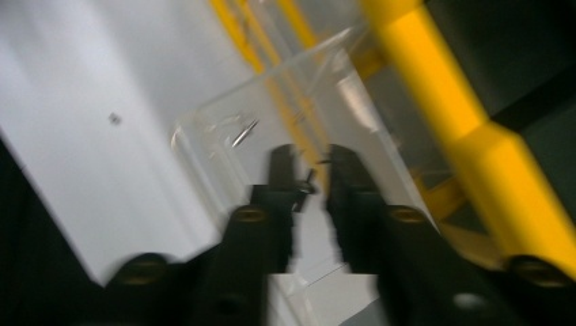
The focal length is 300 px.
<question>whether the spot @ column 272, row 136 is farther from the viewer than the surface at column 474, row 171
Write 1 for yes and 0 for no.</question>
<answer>1</answer>
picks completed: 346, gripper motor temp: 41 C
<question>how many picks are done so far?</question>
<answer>346 picks have been completed.</answer>
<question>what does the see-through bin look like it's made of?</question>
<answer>Clear plastic or acrylic</answer>
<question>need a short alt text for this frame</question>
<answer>Blurry wrist-camera view of a dark gripper over a clear bin with small metallic parts, next to a yellow frame.</answer>
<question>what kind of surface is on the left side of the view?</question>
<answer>It's a plain, pale white or light grey flat surface.</answer>
